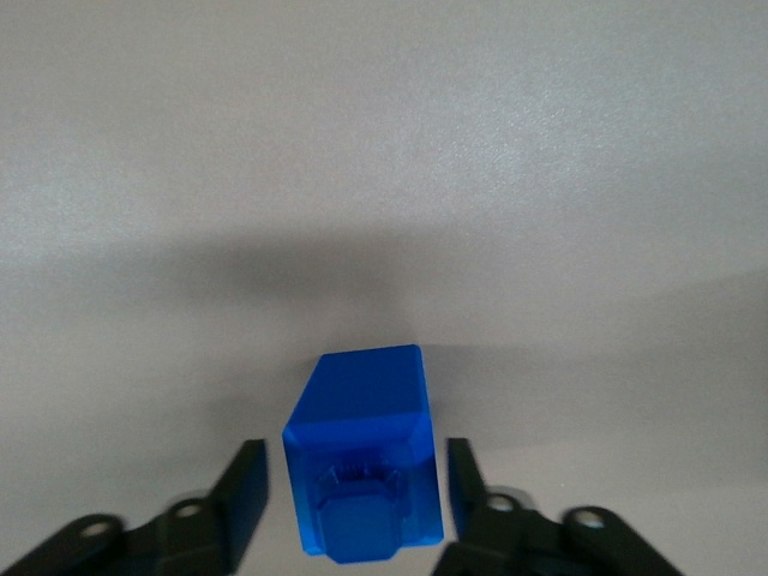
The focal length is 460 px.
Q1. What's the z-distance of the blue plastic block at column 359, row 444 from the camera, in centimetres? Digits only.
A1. 14.1

